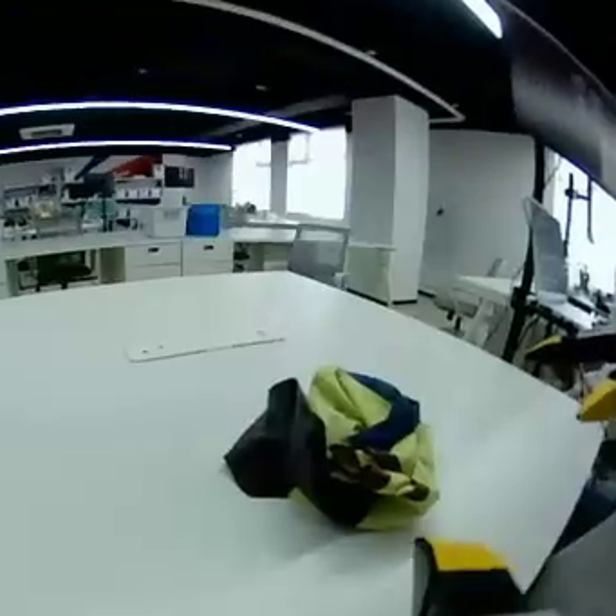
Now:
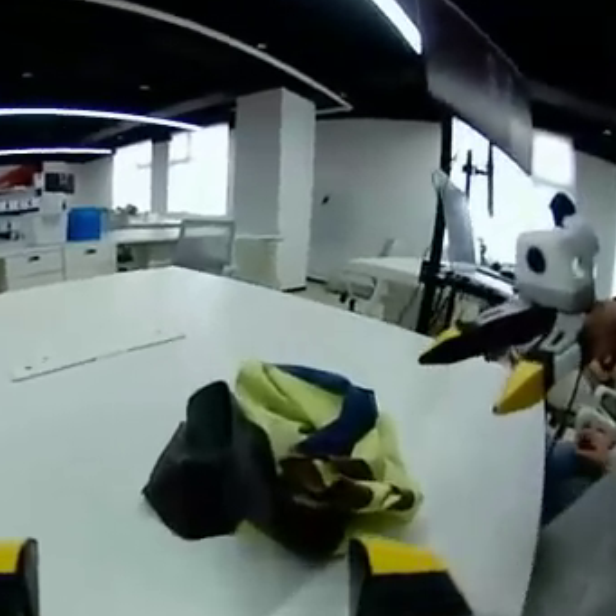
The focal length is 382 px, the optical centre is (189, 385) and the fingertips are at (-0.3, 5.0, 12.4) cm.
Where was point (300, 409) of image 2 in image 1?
[359, 410]
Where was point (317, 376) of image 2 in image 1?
[377, 385]
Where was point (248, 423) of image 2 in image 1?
[311, 414]
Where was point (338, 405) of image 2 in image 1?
[387, 410]
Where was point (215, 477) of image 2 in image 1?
[279, 452]
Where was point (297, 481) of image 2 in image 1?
[337, 462]
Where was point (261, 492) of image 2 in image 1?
[307, 466]
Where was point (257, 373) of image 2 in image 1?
[330, 376]
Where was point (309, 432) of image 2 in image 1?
[361, 429]
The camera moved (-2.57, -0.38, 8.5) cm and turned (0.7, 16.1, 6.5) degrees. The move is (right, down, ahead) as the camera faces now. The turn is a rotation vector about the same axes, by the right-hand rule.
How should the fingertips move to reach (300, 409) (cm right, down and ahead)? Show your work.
Same point in image 1: (359, 410)
Lens distortion: too large to triangulate
Estimated depth ≈ 32.2 cm
Right of the camera ≈ 9.7 cm
Down from the camera ≈ 2.0 cm
From the fingertips = (right, down, depth) − fingertips = (9.7, 2.0, 32.2) − (-0.3, 5.0, 12.4) = (10.0, -3.0, 19.8) cm
Is that point where the fingertips would close? no
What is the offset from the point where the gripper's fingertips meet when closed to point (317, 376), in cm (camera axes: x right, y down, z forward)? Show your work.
Same point in image 1: (377, 385)
Lens distortion: too large to triangulate
Estimated depth ≈ 34.6 cm
Right of the camera ≈ 12.0 cm
Down from the camera ≈ -0.8 cm
From the fingertips = (right, down, depth) − fingertips = (12.0, -0.8, 34.6) − (-0.3, 5.0, 12.4) = (12.3, -5.8, 22.2) cm
Is that point where the fingertips would close? no
